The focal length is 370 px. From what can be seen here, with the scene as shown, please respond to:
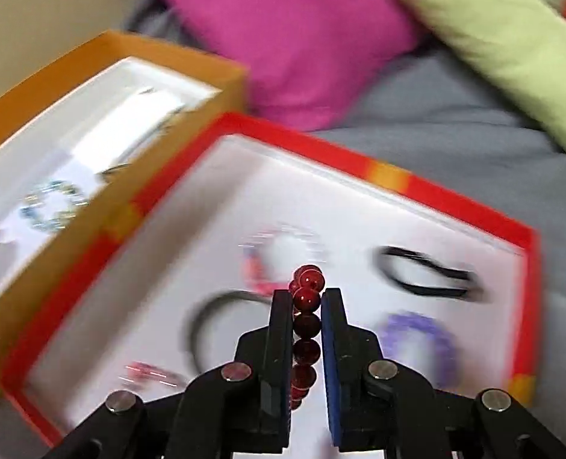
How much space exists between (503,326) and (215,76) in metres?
0.297

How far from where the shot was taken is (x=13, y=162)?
0.252 m

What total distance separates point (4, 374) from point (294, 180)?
24.4 centimetres

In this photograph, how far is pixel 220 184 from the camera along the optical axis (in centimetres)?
27.4

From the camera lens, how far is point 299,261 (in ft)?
0.771

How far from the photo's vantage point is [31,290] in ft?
0.571

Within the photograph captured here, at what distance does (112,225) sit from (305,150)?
0.150m

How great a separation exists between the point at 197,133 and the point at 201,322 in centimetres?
13.9

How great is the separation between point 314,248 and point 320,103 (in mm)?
149

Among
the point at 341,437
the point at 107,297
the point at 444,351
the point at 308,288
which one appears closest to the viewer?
the point at 341,437

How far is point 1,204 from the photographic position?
0.812ft

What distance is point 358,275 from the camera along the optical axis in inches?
9.03

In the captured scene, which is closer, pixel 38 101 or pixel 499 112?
pixel 38 101

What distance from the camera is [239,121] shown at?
0.287 metres

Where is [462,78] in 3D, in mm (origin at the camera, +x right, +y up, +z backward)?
(215, 179, -379)

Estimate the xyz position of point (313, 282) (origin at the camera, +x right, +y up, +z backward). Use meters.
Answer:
(0.011, -0.019, -0.130)

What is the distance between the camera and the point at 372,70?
36.2 centimetres

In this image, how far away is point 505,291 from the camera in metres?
0.223

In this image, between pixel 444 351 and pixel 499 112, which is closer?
pixel 444 351

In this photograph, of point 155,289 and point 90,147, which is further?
point 90,147

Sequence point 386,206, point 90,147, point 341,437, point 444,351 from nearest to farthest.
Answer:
point 341,437 → point 444,351 → point 386,206 → point 90,147

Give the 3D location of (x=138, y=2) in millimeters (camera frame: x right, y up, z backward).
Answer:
(-184, 276, -369)

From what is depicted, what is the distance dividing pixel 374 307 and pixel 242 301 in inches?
3.11
